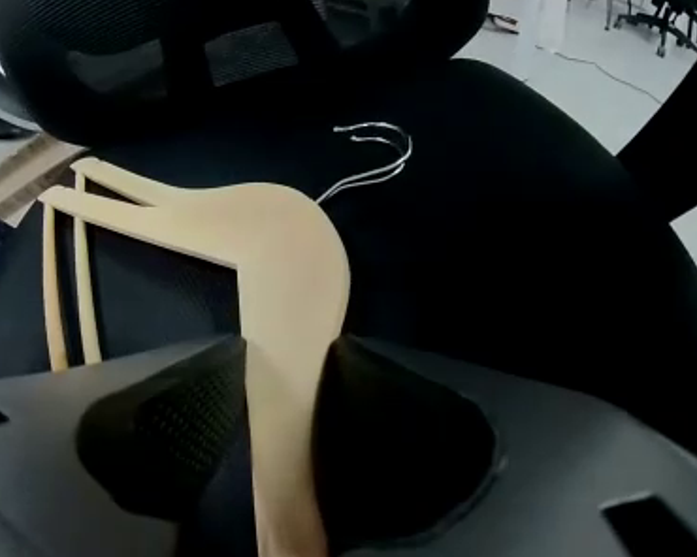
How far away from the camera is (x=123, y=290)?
0.130 m

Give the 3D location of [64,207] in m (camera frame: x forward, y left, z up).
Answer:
(0.127, 0.183, 0.034)

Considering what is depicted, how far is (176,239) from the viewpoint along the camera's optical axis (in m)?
0.120

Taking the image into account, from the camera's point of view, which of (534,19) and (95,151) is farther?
(534,19)

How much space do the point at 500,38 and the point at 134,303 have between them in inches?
54.19

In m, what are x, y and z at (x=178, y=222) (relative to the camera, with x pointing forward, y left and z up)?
(0.122, 0.083, 0.024)

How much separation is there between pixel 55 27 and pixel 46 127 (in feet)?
0.407

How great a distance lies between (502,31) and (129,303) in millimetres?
1382

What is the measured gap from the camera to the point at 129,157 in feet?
0.703

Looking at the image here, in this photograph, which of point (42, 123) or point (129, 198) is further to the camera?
point (42, 123)

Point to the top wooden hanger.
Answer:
(287, 256)

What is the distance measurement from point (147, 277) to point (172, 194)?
0.047 metres

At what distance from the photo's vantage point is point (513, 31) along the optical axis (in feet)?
2.469

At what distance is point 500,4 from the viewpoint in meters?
0.684

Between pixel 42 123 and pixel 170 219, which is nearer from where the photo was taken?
pixel 170 219

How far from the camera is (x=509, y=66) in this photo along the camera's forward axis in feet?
2.847

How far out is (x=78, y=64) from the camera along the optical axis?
0.152 metres

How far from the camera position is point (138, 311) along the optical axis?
0.131 meters
